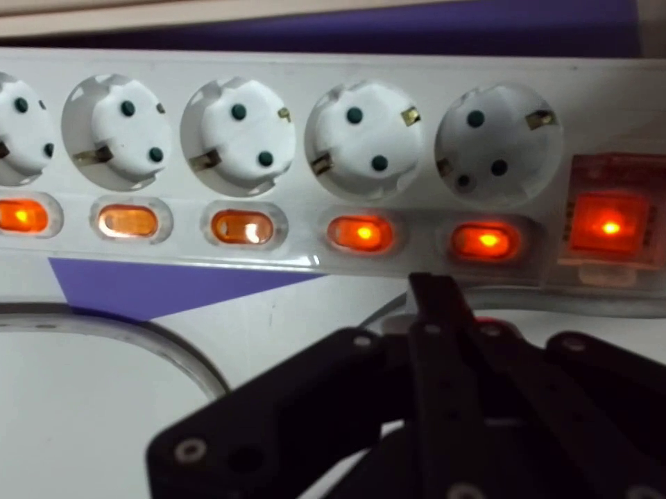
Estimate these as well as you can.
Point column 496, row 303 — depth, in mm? 200 mm
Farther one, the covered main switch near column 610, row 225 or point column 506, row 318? Point column 506, row 318
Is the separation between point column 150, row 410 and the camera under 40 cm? Yes
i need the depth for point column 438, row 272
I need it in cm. 17.7 cm
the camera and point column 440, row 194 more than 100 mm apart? Yes
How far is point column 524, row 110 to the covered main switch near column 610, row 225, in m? 0.047 m
